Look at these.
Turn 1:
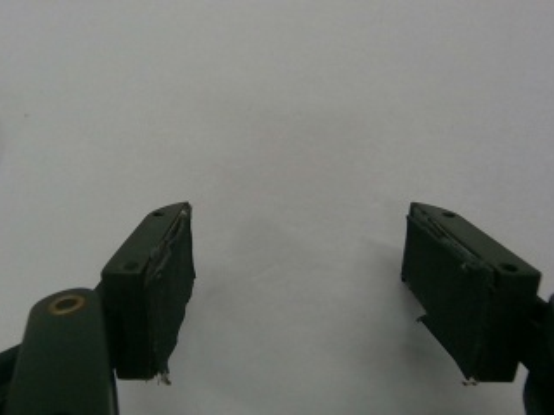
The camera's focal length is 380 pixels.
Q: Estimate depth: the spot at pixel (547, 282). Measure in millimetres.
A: 112
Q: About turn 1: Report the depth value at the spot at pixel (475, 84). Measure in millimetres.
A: 151
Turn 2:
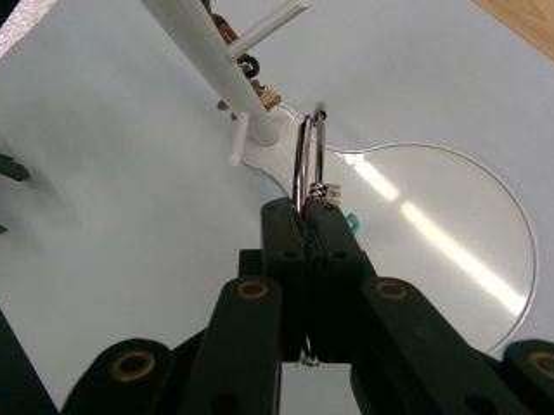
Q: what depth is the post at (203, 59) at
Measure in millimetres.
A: 183
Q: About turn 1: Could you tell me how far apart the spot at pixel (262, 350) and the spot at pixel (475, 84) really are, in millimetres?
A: 130
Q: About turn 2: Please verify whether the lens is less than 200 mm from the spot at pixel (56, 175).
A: No.
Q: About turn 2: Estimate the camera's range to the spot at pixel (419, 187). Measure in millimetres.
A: 288
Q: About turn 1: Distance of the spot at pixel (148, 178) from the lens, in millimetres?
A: 134
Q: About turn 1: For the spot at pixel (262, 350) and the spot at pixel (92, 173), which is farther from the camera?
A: spot at pixel (92, 173)
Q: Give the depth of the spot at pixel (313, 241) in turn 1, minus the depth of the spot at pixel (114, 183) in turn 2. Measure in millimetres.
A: -235
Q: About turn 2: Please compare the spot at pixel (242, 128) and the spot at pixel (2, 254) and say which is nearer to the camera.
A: spot at pixel (242, 128)
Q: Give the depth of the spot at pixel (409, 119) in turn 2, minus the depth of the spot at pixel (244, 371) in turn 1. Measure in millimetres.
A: 199
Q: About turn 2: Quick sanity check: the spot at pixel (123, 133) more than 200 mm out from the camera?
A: Yes.
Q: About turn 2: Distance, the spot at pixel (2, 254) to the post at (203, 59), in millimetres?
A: 334
